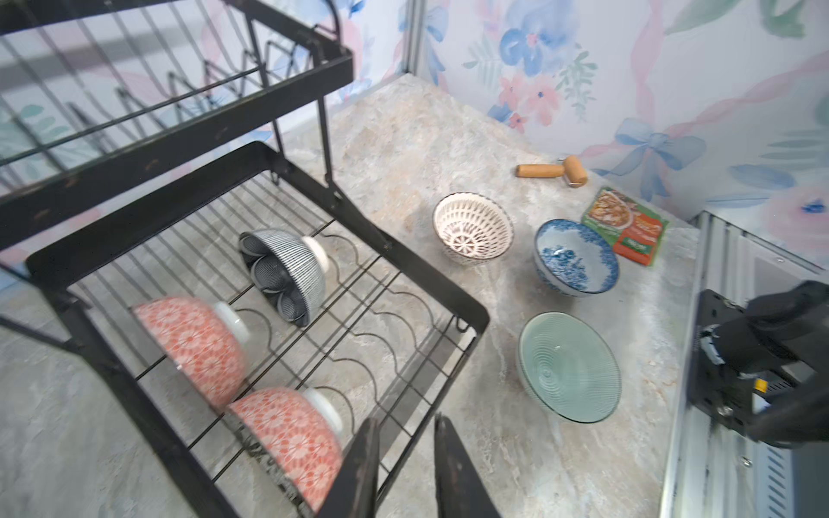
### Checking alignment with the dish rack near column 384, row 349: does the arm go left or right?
left

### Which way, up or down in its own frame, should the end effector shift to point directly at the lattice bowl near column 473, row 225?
down

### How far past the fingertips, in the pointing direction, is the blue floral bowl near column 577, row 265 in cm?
33.2

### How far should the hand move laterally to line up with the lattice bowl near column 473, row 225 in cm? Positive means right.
10.1

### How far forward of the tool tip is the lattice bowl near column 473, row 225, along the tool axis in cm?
36.6

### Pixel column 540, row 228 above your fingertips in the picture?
yes

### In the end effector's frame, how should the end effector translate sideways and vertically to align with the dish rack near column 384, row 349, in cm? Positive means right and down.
(-2.9, 15.8)

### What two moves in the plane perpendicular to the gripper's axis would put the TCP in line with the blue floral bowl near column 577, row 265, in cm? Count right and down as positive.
(25.8, 11.4)

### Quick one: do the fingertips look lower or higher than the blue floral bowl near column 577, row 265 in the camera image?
lower

